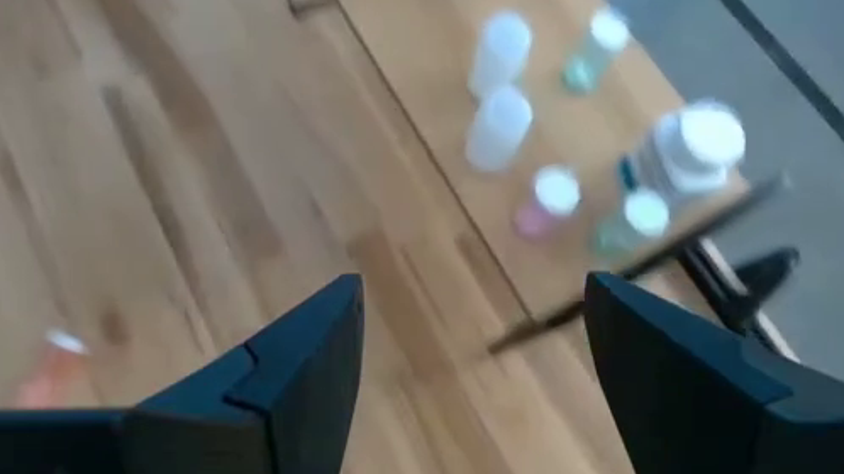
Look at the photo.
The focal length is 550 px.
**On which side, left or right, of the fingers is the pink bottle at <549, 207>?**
right

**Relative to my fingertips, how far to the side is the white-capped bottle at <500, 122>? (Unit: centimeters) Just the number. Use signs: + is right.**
3

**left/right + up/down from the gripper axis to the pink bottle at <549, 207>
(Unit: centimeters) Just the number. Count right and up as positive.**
[5, -6]

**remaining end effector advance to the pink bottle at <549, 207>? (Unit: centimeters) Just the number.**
19

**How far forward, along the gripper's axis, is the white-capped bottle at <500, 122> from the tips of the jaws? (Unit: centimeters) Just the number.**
23

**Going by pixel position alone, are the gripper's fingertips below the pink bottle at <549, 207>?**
yes

